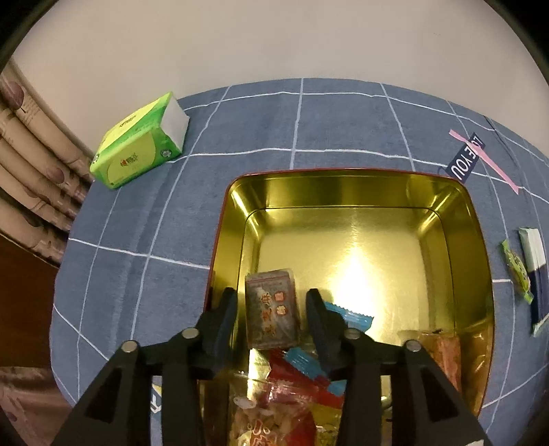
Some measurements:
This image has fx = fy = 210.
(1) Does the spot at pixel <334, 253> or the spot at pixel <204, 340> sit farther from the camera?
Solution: spot at pixel <334, 253>
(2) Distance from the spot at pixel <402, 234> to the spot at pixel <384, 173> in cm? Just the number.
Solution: 6
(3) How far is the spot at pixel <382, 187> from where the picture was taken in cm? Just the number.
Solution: 13
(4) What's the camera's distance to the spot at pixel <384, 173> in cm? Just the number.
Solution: 12
